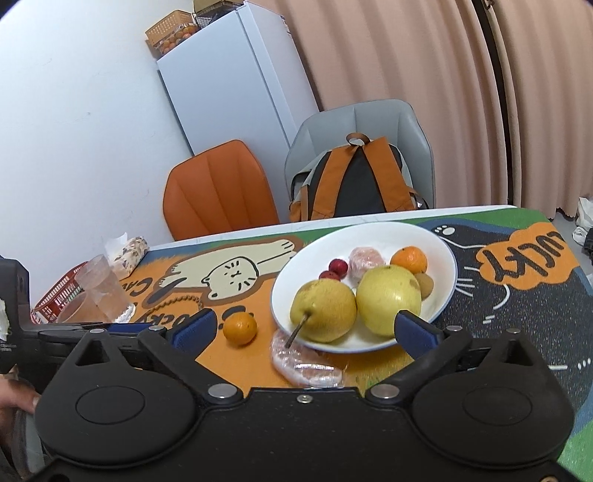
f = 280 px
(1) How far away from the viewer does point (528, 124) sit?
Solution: 994 millimetres
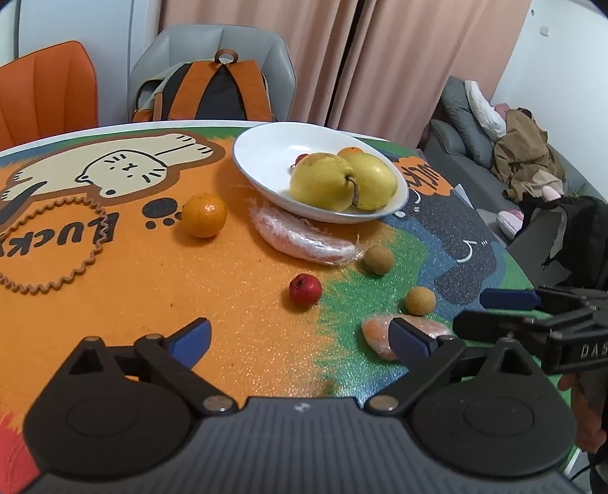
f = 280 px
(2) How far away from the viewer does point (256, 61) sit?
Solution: 664 millimetres
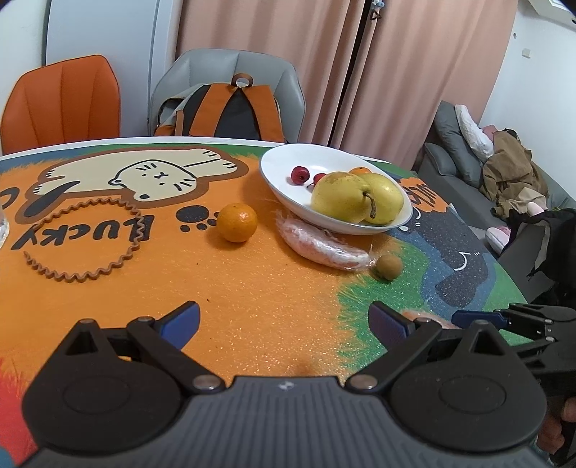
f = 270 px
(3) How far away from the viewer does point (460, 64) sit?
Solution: 1416 millimetres
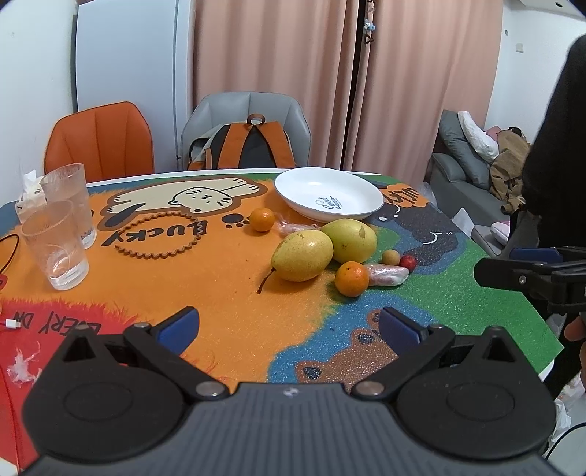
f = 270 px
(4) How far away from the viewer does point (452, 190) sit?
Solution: 1813 millimetres
